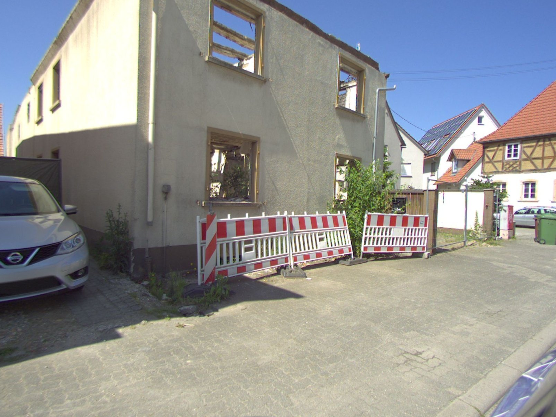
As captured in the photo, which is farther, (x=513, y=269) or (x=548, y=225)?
(x=548, y=225)

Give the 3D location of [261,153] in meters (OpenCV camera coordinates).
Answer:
(-0.36, -1.13, 7.27)

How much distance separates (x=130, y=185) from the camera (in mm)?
5497

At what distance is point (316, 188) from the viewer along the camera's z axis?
28.5 feet

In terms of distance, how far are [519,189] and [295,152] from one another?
1030 inches

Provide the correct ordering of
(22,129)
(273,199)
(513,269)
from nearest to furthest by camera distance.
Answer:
1. (273,199)
2. (513,269)
3. (22,129)

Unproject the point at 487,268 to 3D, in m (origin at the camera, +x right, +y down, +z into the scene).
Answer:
(4.68, 1.29, 8.08)

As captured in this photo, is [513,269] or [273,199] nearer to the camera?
[273,199]

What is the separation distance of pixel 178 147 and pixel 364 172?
220 inches

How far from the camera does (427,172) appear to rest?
44.5 meters

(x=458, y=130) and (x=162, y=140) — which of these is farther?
(x=458, y=130)

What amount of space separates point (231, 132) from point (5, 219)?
3916mm

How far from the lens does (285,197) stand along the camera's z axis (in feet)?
25.9

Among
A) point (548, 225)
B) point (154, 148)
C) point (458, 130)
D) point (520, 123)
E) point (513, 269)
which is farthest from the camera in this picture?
point (458, 130)

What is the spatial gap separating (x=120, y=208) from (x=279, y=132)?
375 centimetres

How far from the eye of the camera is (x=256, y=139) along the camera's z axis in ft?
23.4

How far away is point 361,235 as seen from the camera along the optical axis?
8622 mm

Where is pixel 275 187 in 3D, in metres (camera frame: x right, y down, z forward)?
(-0.07, -0.44, 7.63)

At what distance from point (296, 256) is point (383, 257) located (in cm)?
299

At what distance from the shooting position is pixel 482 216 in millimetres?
14610

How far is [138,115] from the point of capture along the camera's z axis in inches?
208

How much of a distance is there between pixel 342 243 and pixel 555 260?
610cm

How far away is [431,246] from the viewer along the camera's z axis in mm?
9742
